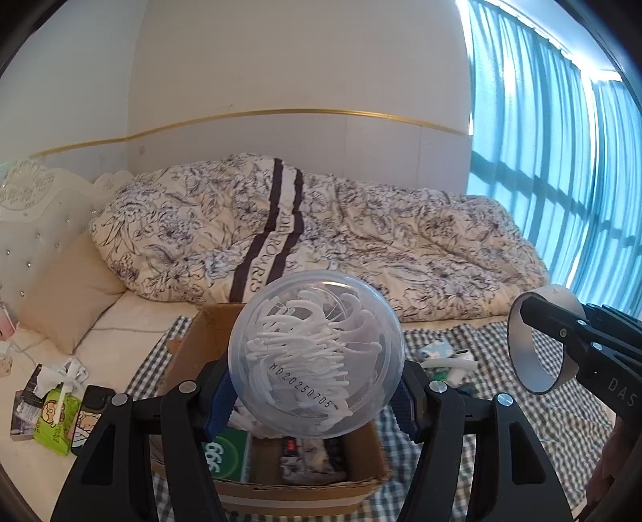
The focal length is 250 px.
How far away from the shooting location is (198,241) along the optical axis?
0.711 metres

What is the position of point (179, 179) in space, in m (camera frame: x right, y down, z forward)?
(-0.465, -0.338, 0.734)

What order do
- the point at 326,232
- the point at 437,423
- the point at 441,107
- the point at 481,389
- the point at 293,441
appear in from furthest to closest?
the point at 441,107
the point at 326,232
the point at 481,389
the point at 293,441
the point at 437,423

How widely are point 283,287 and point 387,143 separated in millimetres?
1276

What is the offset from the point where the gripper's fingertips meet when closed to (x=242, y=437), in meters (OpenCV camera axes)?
(-0.081, 0.159, 0.111)

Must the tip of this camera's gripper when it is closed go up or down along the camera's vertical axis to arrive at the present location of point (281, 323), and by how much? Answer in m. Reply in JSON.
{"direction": "up", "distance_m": 0.019}

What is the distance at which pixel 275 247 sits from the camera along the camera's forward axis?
0.723m

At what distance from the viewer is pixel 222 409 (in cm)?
7.3

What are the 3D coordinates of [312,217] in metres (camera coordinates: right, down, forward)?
(0.006, -0.213, 0.889)

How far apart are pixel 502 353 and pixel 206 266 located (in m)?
0.766

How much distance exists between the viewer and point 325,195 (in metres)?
0.922

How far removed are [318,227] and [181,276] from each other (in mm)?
490

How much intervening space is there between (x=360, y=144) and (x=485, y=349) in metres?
1.067

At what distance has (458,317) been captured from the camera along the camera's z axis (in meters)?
0.547

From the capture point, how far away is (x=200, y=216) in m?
0.743

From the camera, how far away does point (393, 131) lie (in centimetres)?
105.8

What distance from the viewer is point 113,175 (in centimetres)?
98.4

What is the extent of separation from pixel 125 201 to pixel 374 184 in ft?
3.061

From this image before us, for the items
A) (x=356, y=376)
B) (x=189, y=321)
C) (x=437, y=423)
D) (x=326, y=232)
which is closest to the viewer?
(x=437, y=423)

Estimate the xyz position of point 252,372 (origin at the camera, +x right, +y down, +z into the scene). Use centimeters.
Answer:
(-1.9, 3.2, 7.6)

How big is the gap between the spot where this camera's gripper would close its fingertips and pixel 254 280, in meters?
0.489

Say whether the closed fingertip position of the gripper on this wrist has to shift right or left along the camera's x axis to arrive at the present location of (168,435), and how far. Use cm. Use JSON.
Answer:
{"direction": "left", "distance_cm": 3.8}

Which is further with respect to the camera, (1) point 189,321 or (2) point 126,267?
(2) point 126,267

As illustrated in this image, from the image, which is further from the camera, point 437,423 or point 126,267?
point 126,267

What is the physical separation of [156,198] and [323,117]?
86.8 cm

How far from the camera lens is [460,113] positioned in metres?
0.962

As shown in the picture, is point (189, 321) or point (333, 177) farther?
point (333, 177)
